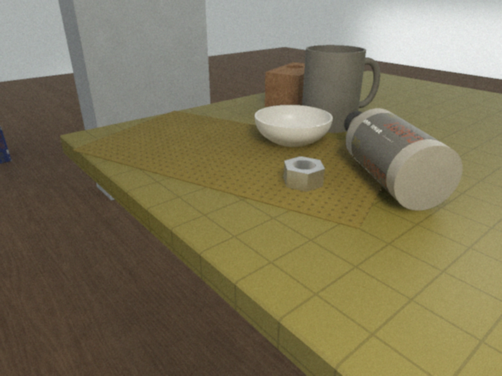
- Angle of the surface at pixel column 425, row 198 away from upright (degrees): 0
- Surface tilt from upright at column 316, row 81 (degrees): 0
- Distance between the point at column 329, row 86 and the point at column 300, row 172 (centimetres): 19.6
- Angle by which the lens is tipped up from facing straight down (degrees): 62
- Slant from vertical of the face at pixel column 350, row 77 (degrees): 0
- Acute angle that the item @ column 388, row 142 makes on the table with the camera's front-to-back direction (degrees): 9
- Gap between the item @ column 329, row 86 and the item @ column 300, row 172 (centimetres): 15.1
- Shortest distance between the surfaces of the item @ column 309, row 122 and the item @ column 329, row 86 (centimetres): 0.6
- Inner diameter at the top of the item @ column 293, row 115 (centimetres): 9.7
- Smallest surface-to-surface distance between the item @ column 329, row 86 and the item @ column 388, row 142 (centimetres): 5.7
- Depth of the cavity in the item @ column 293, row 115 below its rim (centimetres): 2.6
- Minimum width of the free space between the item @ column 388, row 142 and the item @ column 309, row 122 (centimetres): 1.6
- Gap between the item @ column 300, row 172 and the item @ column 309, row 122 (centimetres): 5.5
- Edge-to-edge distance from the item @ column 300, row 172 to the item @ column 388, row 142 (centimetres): 4.1
